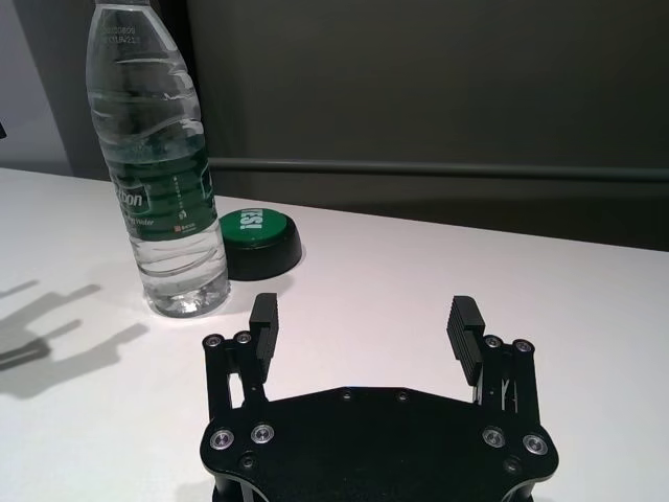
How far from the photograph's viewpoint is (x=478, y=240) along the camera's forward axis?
16.11 inches

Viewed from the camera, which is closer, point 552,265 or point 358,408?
point 358,408

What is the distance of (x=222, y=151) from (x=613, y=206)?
0.864 m

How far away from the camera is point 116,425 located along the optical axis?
22.9cm

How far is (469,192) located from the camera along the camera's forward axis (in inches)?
35.68

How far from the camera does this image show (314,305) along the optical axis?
322 millimetres

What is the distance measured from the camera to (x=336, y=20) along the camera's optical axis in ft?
2.512

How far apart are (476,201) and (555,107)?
23.7cm

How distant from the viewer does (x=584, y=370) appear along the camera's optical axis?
263 millimetres

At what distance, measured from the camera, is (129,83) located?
0.225 meters

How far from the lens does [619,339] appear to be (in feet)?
0.942

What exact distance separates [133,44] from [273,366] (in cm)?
20.5

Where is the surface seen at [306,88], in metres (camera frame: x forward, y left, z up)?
(0.838, 0.062, 0.341)

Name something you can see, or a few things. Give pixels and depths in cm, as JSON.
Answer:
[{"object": "low black-and-green round puck", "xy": [251, 238], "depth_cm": 34.3}]

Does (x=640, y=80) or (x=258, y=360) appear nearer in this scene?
(x=258, y=360)

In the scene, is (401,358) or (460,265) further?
(460,265)

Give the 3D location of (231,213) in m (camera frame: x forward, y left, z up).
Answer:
(0.380, 0.097, 0.038)

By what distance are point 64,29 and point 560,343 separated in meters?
0.712
